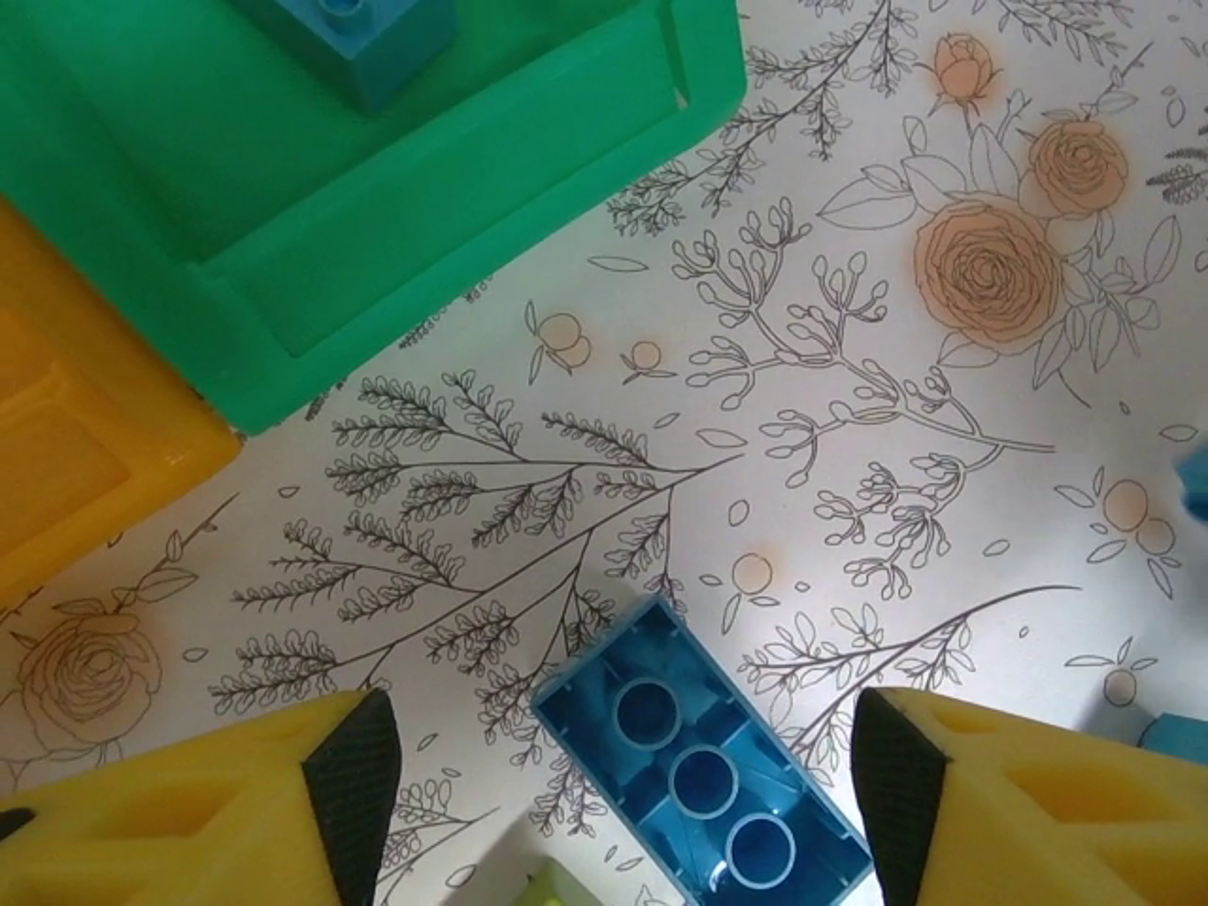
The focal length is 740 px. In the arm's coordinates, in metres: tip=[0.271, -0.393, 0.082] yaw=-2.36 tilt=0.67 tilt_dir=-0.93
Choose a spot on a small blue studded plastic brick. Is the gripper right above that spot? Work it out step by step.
Small blue studded plastic brick: pixel (703, 774)
Where the gripper would land: (596, 688)
Error right in the image ≈ 0.021 m
Error up in the image ≈ -0.016 m
Image right, in the arm's axes = (cos(yaw), sin(yaw)) = (cos(-2.36), sin(-2.36)) = (-0.710, -0.704)
Image up, in the arm's axes = (-sin(yaw), cos(yaw)) = (0.704, -0.710)
Move = error right × image right + error up × image up = 0.021 × (-0.710, -0.704) + (-0.016) × (0.704, -0.710) = (-0.026, -0.003) m
New position = tip + move = (0.271, -0.393) + (-0.026, -0.003) = (0.245, -0.396) m
Length of the move = √((-0.026)² + (-0.003)²) = 0.026 m
Lined up (within 0.02 m)? 0.026 ≥ 0.02, so no
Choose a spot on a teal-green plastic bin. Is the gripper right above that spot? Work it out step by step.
Teal-green plastic bin: pixel (474, 180)
Where the gripper would land: (596, 688)
Error right in the image ≈ -0.023 m
Error up in the image ≈ 0.090 m
Image right, in the arm's axes = (cos(yaw), sin(yaw)) = (cos(-2.36), sin(-2.36)) = (-0.710, -0.704)
Image up, in the arm's axes = (-sin(yaw), cos(yaw)) = (0.704, -0.710)
Move = error right × image right + error up × image up = -0.023 × (-0.710, -0.704) + 0.090 × (0.704, -0.710) = (0.080, -0.048) m
New position = tip + move = (0.271, -0.393) + (0.080, -0.048) = (0.351, -0.441) m
Length of the move = √(0.080² + (-0.048)²) = 0.093 m
Lined up (within 0.02 m)? 0.093 ≥ 0.02, so no
